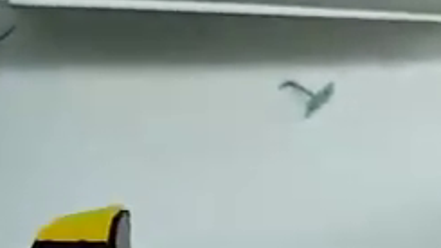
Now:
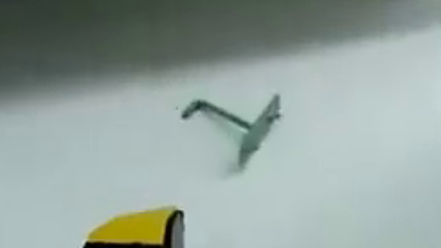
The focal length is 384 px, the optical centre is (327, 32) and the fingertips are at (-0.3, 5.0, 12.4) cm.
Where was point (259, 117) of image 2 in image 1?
[319, 91]
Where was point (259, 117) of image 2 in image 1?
[319, 91]
